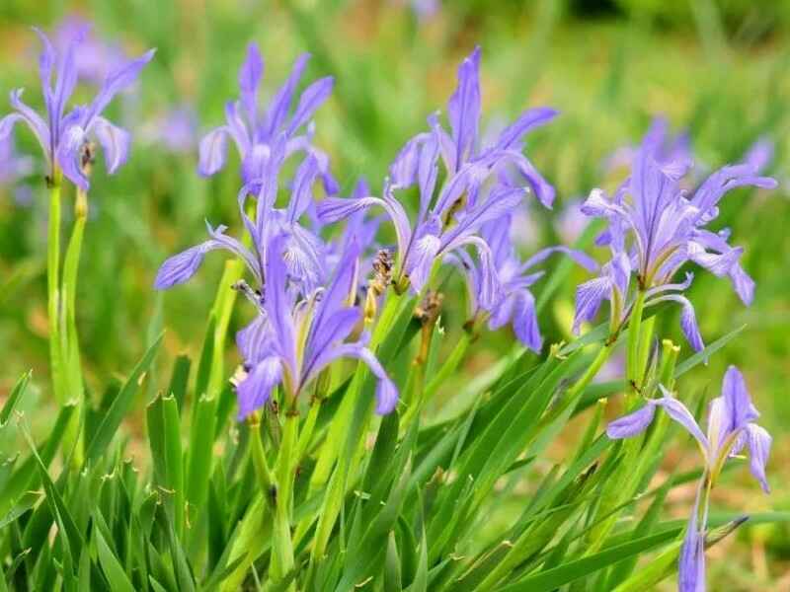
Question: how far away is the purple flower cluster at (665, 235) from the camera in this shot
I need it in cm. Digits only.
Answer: 56.1

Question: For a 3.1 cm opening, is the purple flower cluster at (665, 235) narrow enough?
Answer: no

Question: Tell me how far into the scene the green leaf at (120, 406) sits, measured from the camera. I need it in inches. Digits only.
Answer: 24.1

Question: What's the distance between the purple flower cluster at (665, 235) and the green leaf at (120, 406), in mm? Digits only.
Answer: 188

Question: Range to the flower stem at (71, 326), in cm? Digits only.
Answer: 63.8

